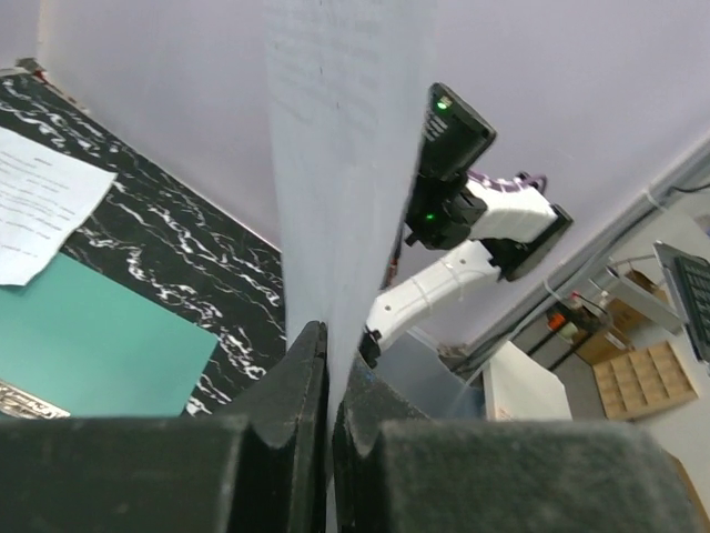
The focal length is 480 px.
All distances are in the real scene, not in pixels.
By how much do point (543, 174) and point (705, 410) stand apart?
245.2cm

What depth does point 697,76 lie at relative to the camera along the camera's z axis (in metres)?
0.666

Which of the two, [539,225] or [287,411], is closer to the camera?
[287,411]

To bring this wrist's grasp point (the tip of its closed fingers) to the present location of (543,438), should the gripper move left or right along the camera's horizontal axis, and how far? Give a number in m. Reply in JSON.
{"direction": "right", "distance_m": 0.022}

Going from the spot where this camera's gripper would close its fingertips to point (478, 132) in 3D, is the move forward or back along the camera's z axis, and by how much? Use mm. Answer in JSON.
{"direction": "forward", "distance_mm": 213}

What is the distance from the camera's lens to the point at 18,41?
33.26 inches

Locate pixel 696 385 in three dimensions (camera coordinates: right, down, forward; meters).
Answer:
(1.837, 0.644, 2.637)

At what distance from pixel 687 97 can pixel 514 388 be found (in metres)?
0.564

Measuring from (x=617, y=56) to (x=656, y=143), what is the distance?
142 millimetres

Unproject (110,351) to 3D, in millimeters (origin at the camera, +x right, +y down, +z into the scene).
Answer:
(-302, 105, 575)

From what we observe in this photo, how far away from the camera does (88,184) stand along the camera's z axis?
0.749 metres

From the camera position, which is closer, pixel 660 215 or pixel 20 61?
pixel 660 215

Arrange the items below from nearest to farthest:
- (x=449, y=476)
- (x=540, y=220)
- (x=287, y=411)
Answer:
(x=449, y=476), (x=287, y=411), (x=540, y=220)

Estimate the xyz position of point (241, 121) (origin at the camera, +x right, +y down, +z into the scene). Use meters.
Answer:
(-0.205, -0.261, 0.857)

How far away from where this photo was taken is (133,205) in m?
0.774

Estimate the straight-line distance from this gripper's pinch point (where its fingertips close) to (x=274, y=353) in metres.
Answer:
0.598

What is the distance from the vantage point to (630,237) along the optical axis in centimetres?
76.9

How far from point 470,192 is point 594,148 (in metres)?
0.382

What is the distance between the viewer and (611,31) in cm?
66.5

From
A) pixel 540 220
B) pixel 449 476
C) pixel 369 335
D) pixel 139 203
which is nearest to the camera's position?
pixel 449 476

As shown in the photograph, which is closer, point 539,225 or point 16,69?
point 539,225

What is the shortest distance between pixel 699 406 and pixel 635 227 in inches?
93.66

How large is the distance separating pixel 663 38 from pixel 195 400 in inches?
30.59

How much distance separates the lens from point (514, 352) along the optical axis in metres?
1.036

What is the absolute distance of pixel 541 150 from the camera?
0.760 m

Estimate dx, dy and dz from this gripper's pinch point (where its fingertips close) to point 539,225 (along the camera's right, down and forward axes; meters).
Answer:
(0.234, -0.068, 0.446)

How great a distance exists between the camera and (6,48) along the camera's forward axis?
829 millimetres
